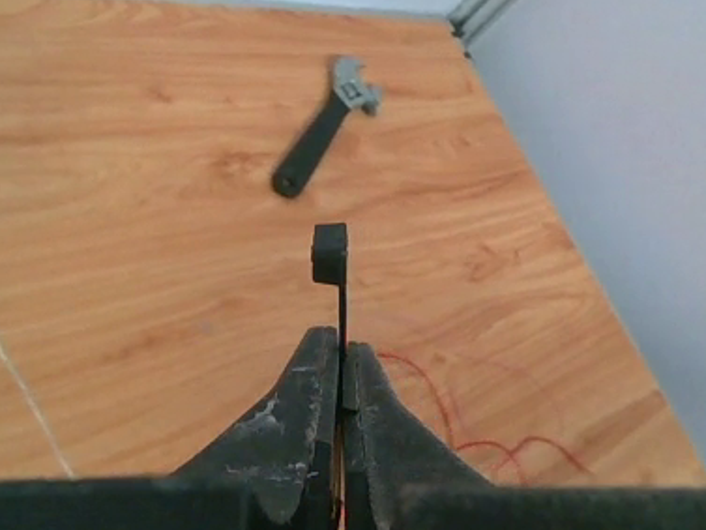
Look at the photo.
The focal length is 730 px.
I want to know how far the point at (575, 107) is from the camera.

80.1 centimetres or so.

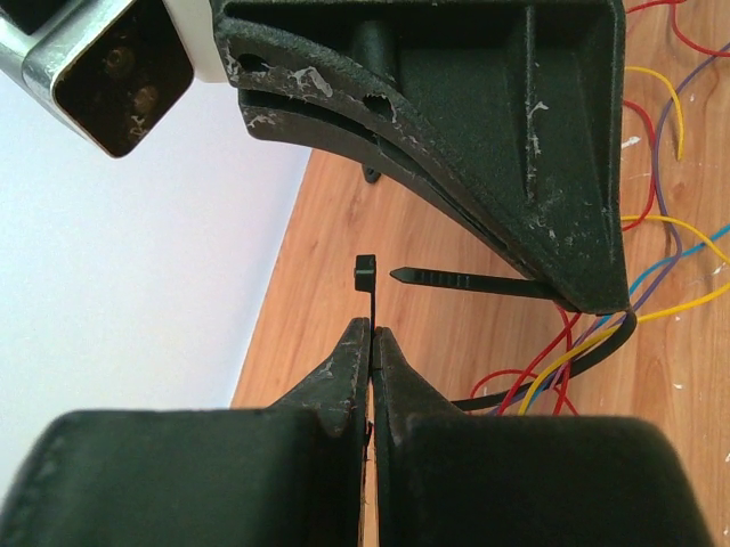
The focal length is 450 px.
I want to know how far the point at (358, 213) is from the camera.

44.4 centimetres or so.

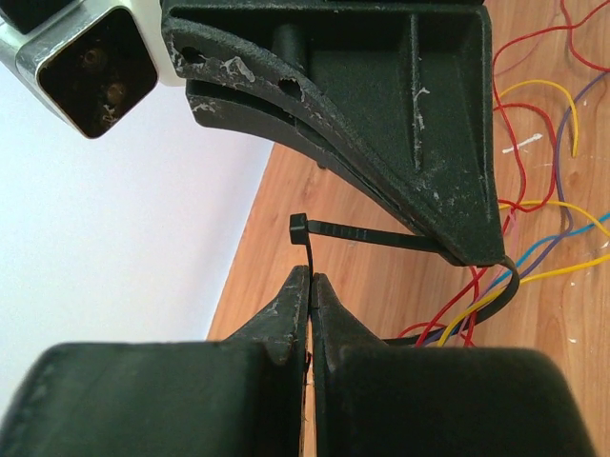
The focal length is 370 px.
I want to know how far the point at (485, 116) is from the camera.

11.2 centimetres or so.

